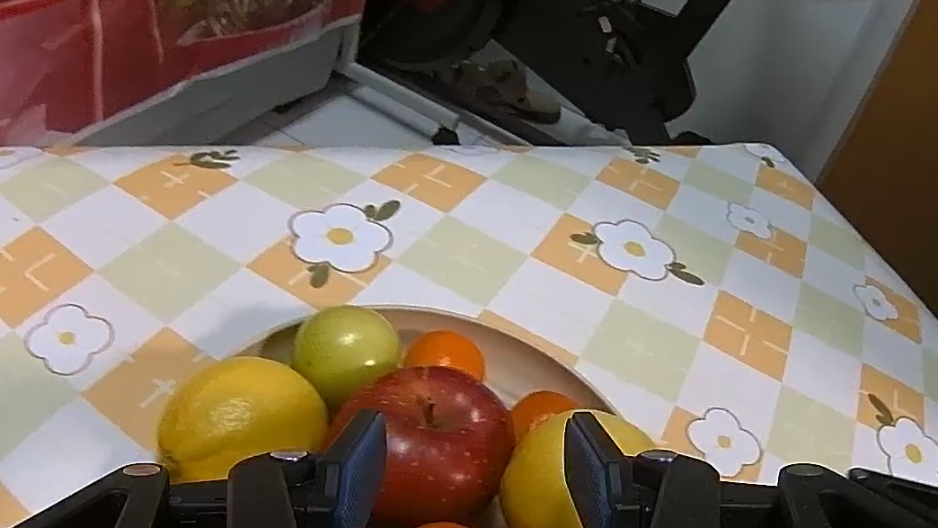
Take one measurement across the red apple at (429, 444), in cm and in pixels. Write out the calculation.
Physical span ≈ 5.6 cm
Endpoints: (390, 373), (469, 517)
Apparent span = √((469 - 390)² + (517 - 373)²) = 164 px
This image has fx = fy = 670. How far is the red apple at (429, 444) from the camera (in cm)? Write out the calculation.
Depth = focal length · physical span / apparent span = 670 · 5.6 / 164 = 22.9 cm
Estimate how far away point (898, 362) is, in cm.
39.1
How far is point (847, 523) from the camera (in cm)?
8.2
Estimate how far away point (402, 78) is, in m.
1.38
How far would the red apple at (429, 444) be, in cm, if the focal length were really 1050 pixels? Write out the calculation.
Depth = focal length · physical span / apparent span = 1050 · 5.6 / 164 = 35.9 cm
